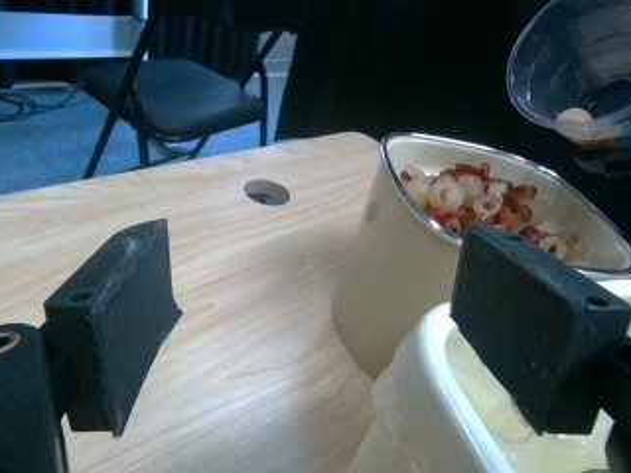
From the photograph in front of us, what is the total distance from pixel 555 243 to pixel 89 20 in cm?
180.4

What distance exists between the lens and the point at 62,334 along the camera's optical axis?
2.49 inches

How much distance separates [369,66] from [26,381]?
1522 mm

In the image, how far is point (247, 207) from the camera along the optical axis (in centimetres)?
41.9

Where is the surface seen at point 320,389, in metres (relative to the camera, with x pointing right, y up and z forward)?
(0.003, -0.099, 0.278)

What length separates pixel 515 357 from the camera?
8.6 cm

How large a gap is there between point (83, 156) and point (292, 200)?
1.35 m

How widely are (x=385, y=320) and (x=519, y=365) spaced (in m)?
0.19

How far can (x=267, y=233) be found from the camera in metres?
0.39

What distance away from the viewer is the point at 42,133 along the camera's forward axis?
154.6 centimetres

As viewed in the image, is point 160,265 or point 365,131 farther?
point 365,131

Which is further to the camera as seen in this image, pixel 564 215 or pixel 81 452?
pixel 564 215

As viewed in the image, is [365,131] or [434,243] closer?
[434,243]

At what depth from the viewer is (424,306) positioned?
0.25 m

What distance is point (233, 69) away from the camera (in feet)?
7.54

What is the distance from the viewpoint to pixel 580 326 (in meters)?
0.07

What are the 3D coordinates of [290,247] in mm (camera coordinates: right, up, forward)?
(-23, -10, 388)
